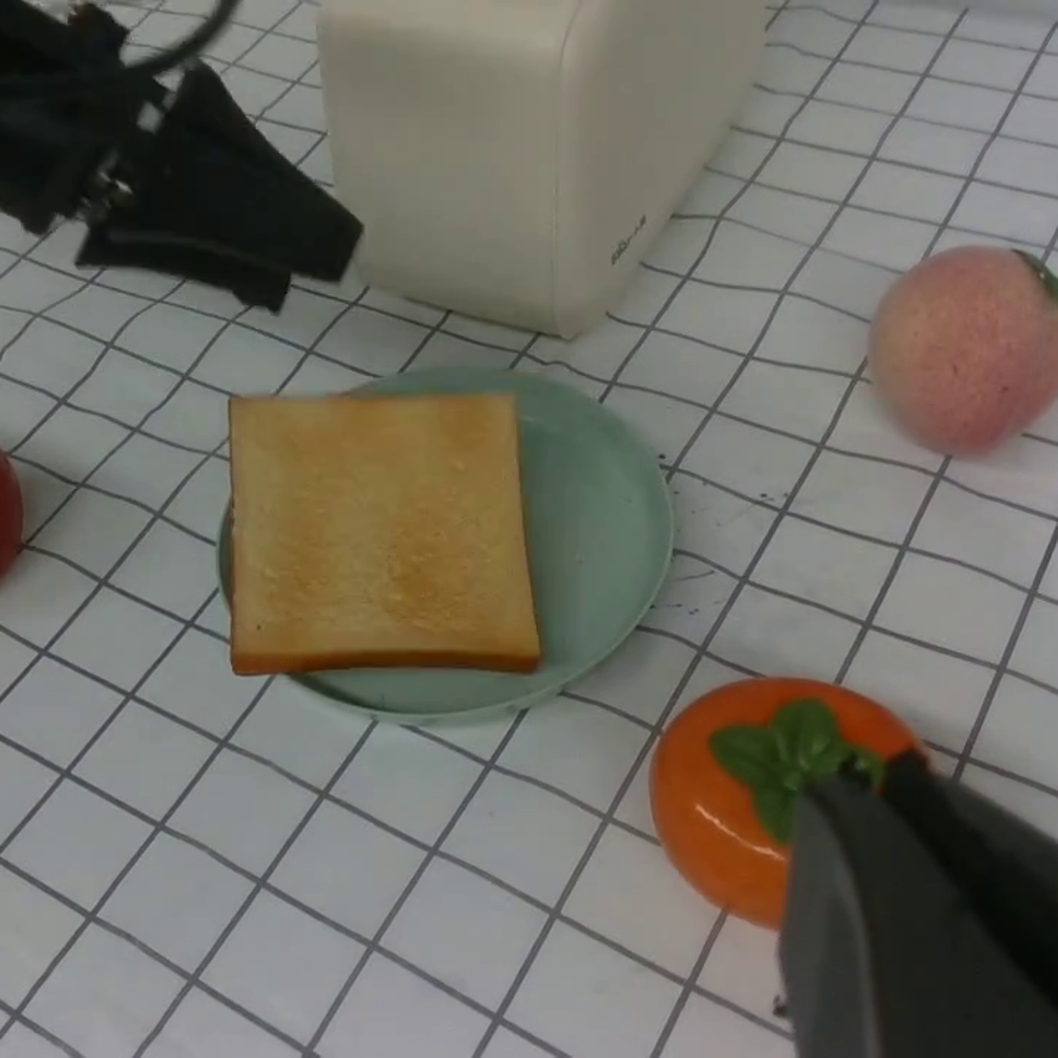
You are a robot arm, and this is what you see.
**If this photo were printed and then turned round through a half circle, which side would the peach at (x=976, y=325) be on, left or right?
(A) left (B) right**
A

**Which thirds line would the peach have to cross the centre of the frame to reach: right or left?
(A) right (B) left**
B

